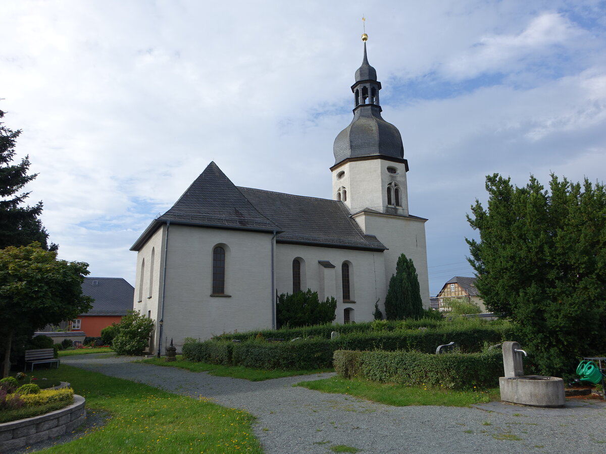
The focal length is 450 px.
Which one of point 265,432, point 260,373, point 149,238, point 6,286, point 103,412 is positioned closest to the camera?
point 265,432

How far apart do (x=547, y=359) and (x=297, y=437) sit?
7.22m

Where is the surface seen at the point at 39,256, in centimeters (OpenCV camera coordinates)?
(-667, 74, 1140)

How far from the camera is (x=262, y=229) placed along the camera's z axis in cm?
2359

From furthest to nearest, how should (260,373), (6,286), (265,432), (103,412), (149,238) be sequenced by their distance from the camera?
(149,238) → (260,373) → (6,286) → (103,412) → (265,432)

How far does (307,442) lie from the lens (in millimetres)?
6133

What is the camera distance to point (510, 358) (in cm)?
913

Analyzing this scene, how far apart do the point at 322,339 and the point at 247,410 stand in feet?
20.0

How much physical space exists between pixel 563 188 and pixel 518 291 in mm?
2922

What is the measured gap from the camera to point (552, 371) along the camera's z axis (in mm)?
10523

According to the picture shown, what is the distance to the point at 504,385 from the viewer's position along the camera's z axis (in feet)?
29.1

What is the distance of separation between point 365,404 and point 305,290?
17.5m

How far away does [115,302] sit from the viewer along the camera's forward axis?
4253cm

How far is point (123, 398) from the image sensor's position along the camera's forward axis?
9516 mm

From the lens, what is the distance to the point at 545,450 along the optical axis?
5.74 metres

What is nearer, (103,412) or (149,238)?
(103,412)

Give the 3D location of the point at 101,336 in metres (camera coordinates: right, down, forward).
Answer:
(-15.24, 8.26, 33.97)

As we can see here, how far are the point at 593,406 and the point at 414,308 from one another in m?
18.6

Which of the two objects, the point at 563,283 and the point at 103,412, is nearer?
the point at 103,412

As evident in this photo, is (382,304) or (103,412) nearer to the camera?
(103,412)

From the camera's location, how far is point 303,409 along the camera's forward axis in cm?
828

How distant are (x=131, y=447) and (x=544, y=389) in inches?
285

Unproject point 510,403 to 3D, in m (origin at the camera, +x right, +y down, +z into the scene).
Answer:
(4.01, 3.41, 8.69)
